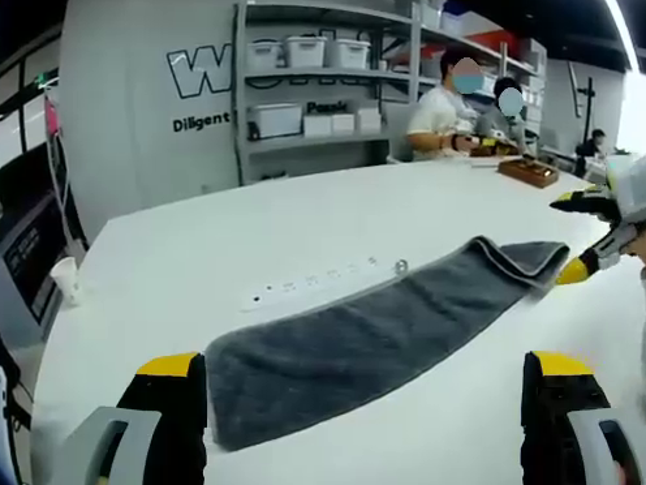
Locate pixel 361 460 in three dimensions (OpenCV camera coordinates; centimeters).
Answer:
(2.9, 22.0, 21.3)

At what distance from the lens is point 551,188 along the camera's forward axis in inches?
36.84

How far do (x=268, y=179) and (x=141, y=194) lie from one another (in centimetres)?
127.2

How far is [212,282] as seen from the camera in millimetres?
485

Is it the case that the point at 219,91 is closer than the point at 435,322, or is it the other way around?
the point at 435,322

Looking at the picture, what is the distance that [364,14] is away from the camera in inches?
67.02

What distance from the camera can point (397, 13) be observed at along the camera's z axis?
2.030m

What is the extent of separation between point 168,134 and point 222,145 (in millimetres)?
532

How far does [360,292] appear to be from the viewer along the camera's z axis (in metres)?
0.445

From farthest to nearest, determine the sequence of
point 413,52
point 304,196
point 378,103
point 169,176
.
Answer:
point 378,103, point 169,176, point 413,52, point 304,196

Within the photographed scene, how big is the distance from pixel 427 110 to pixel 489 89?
7.677ft

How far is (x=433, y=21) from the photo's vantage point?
1.886 metres

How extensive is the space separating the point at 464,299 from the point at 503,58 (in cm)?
359.9

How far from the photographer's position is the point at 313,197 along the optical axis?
82.4cm

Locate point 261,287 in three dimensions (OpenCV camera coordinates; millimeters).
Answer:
(-109, 78, 470)

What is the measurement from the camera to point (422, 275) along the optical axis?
45.5cm

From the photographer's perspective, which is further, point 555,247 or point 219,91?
point 219,91

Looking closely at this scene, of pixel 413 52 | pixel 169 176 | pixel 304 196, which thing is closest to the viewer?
pixel 304 196

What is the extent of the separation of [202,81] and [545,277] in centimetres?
263.3

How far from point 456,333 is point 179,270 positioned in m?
0.522

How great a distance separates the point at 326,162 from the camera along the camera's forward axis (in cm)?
274.0

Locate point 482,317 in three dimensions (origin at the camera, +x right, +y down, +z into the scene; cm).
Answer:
(24.1, 11.8, 36.2)

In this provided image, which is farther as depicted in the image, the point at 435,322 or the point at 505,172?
the point at 505,172
